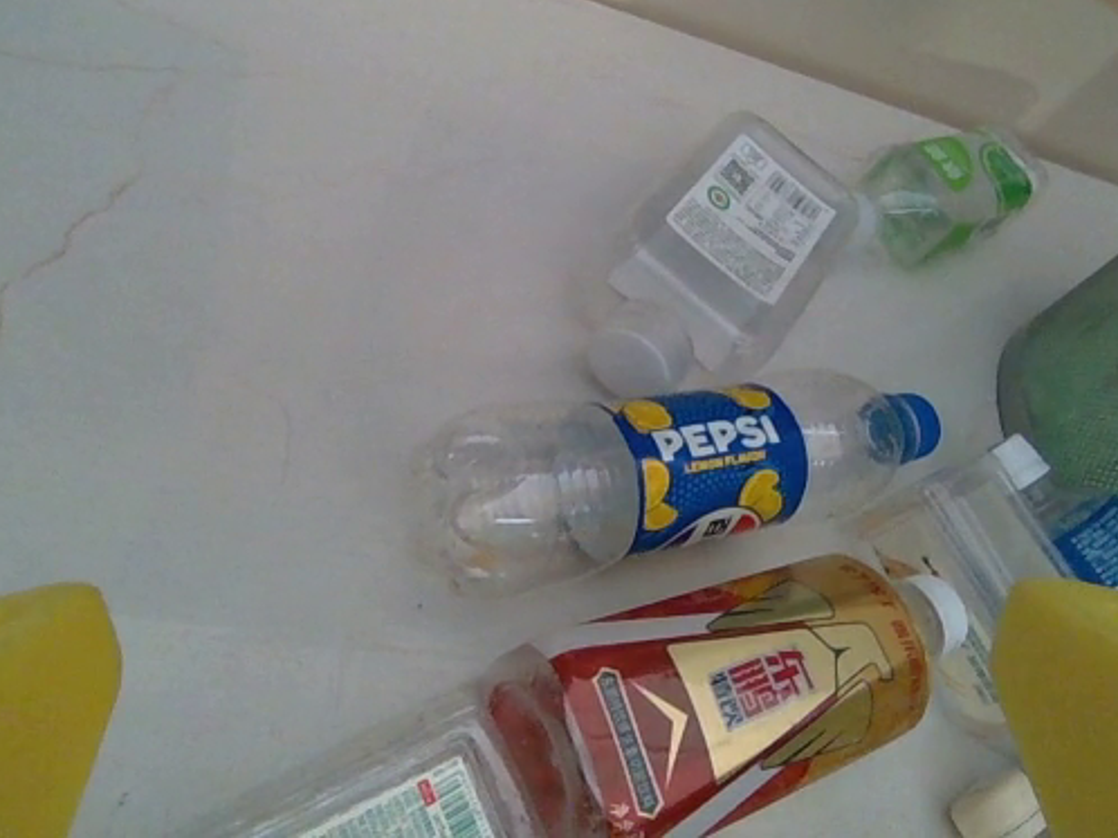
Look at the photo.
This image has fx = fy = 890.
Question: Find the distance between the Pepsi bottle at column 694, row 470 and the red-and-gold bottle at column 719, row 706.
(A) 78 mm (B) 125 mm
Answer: (A) 78 mm

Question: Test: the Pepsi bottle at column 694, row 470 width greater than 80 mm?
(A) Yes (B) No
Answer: (B) No

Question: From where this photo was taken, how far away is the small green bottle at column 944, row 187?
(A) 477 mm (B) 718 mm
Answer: (A) 477 mm

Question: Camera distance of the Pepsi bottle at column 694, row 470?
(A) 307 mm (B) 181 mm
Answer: (A) 307 mm

